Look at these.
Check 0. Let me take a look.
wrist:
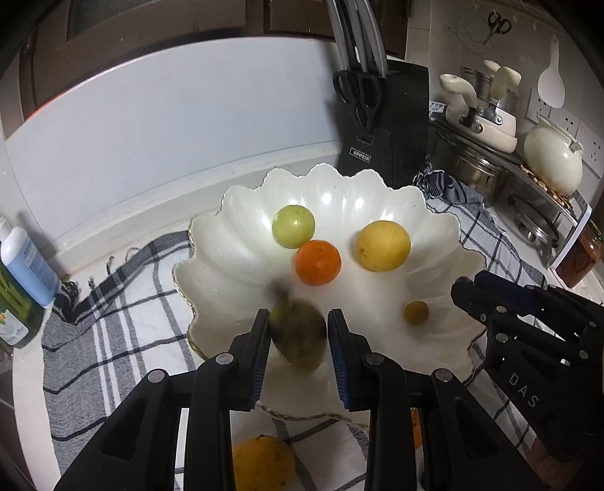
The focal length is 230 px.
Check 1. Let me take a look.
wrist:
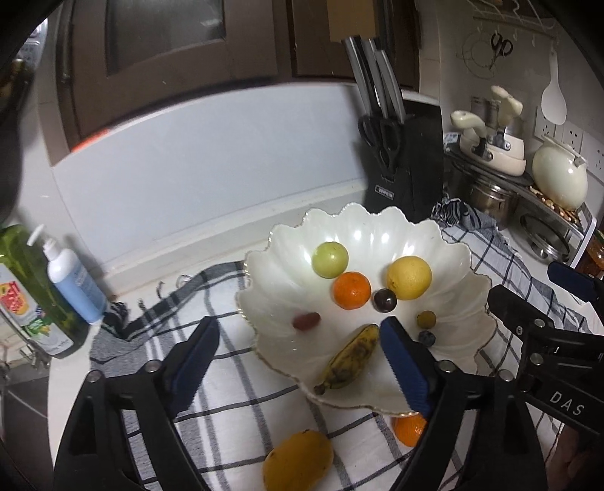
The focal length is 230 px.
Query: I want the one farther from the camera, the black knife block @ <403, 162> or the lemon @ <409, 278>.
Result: Farther: the black knife block
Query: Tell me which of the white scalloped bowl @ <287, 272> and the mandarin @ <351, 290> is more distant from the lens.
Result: The more distant is the white scalloped bowl.
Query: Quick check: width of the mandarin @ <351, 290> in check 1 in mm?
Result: That'd be about 45 millimetres.
